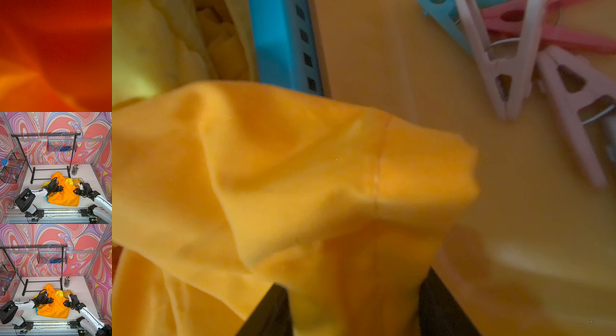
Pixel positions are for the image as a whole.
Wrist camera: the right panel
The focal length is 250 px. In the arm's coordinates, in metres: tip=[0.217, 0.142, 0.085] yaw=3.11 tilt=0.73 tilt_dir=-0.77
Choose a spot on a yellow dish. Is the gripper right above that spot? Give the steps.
Yellow dish: pixel (399, 70)
Where the gripper would land: (422, 226)
Offset right in the picture ≈ -0.014 m
Offset up in the picture ≈ 0.091 m
Picture right, in the arm's axes = (cos(yaw), sin(yaw)) = (cos(3.11), sin(3.11)) = (-1.000, 0.032)
Picture up, in the arm's axes = (-sin(yaw), cos(yaw)) = (-0.032, -1.000)
Move = offset right × picture right + offset up × picture up = -0.014 × (-1.000, 0.032) + 0.091 × (-0.032, -1.000) = (0.011, -0.091) m
New position = tip + move = (0.217, 0.142) + (0.011, -0.091) = (0.228, 0.051) m
Distance to move = √(0.011² + (-0.091)²) = 0.092 m
Lined up (within 0.02 m)? 0.092 ≥ 0.02, so no
